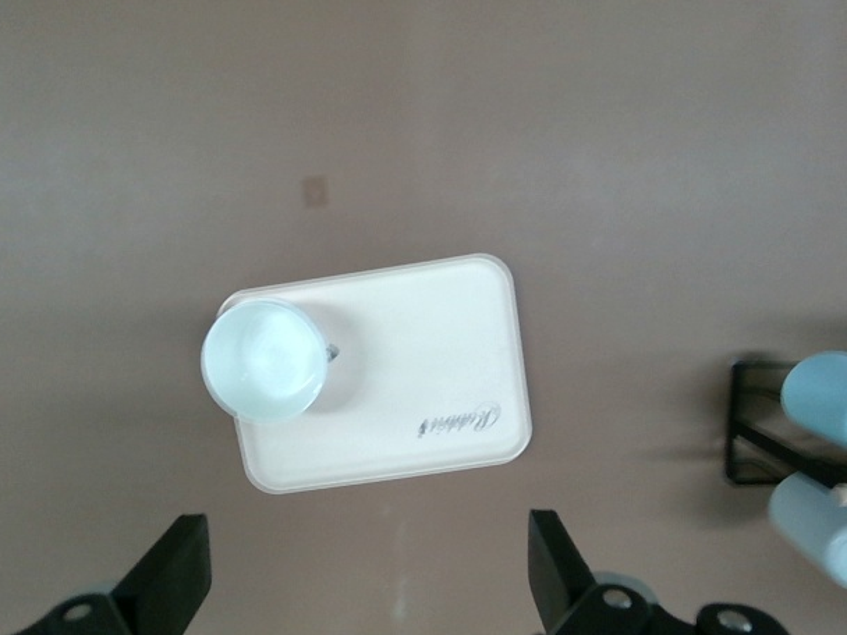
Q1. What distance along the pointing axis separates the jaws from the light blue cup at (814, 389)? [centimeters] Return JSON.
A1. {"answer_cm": 27.5}

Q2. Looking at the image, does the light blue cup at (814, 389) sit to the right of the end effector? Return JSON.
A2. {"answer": true}

